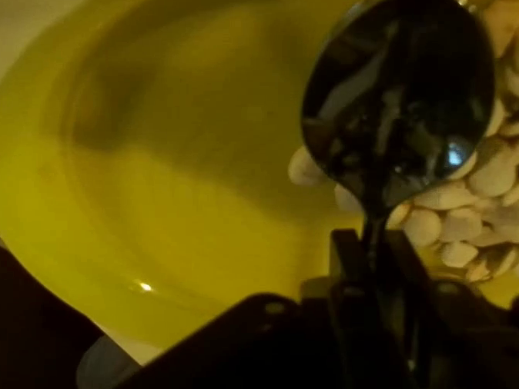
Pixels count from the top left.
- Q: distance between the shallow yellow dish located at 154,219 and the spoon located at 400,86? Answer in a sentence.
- My estimate is 0.101 metres.
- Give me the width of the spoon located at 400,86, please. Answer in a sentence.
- My estimate is 0.048 metres.
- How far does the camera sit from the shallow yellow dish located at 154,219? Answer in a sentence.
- The camera is 0.190 metres from the shallow yellow dish located at 154,219.
